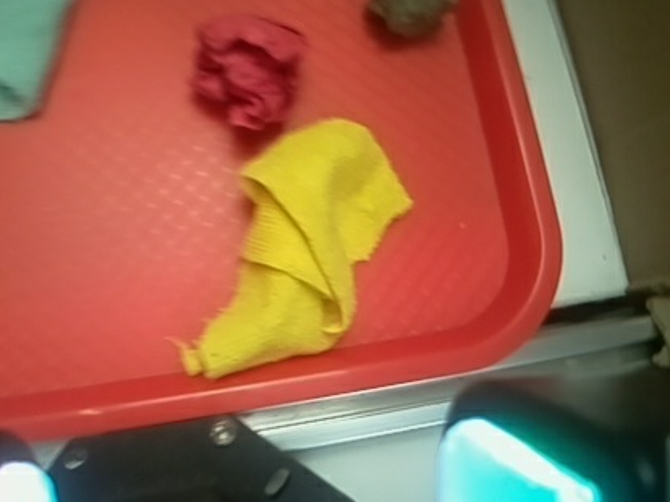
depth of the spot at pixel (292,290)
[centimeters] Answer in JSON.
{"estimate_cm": 20.6}

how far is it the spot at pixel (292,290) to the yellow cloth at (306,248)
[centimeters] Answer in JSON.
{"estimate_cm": 1.7}

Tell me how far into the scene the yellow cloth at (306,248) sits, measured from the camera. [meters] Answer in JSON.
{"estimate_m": 0.208}

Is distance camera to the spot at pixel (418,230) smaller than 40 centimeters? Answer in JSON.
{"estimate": true}

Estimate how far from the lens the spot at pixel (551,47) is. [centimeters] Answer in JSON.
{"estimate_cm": 28.4}

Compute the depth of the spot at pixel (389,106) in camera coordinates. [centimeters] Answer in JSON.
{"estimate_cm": 25.4}

